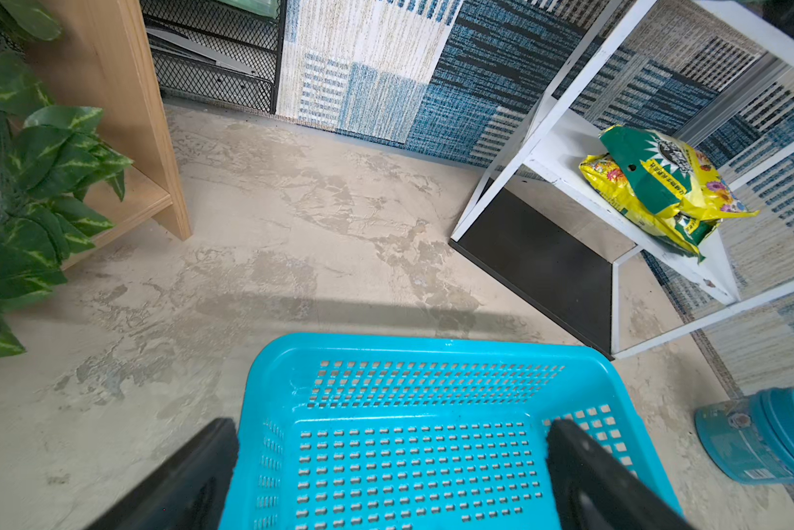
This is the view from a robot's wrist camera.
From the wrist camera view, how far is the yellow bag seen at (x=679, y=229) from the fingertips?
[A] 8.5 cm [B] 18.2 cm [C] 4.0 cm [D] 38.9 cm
D
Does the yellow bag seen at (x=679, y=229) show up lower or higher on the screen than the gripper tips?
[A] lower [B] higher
B
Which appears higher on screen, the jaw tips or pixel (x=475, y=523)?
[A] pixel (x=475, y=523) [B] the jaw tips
B
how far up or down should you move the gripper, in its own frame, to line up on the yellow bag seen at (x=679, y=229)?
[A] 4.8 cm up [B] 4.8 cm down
B
